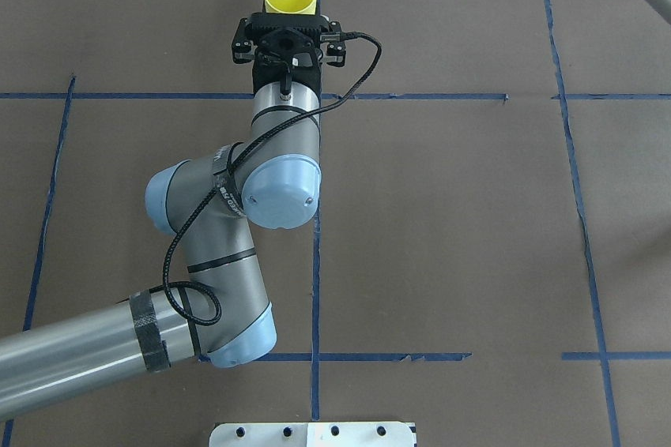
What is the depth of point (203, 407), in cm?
73.3
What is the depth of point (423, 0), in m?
0.969
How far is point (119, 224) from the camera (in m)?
0.820
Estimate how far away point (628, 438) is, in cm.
72.6
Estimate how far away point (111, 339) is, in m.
0.528
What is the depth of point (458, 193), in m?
0.843
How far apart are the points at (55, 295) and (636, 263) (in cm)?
83.6
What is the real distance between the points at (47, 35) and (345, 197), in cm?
57.4
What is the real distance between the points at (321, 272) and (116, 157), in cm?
36.4
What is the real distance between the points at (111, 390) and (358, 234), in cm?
39.6
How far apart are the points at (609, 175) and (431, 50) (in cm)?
34.2
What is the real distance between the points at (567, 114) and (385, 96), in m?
0.295
